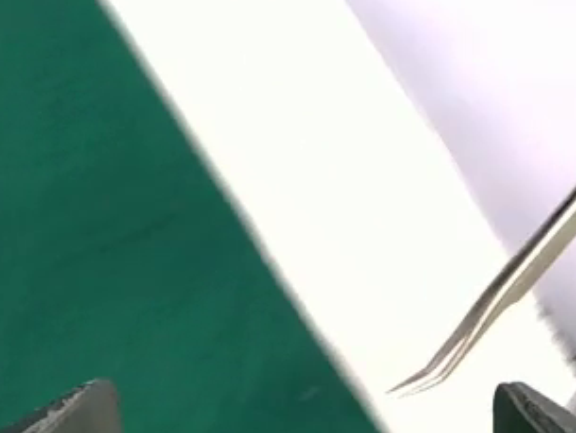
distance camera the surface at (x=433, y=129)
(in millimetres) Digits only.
851

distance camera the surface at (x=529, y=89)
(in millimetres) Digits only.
791

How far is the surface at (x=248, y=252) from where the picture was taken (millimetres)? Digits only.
541

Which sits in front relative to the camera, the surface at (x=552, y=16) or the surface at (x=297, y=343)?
surface at (x=297, y=343)

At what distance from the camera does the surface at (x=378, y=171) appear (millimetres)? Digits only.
704

